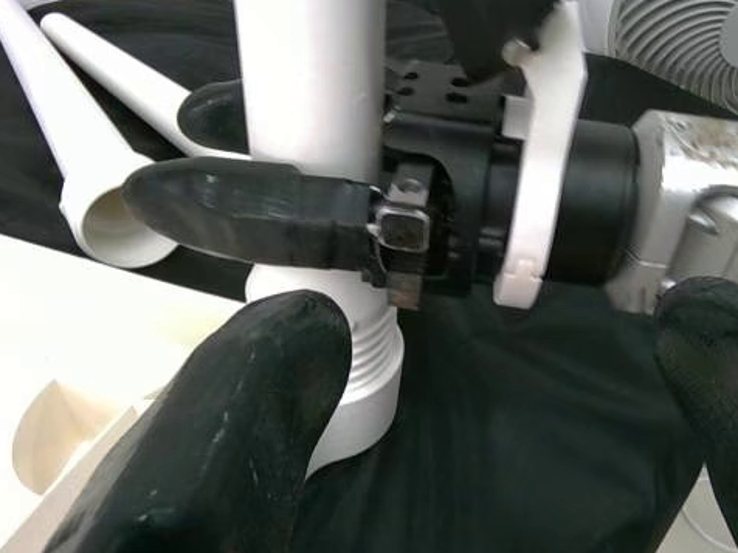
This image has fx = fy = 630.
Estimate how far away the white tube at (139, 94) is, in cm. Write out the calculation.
True size ≈ 3.0 cm
Edges: (129, 106), (157, 73)
Size in the image = √((157 − 129)² + (106 − 73)²) = 43 px
Distance = focal length × true size / size in the image = 630 × 3.0 / 43 = 44.0 cm
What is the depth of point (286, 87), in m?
0.15
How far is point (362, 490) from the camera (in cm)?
24.6
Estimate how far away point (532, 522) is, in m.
0.24
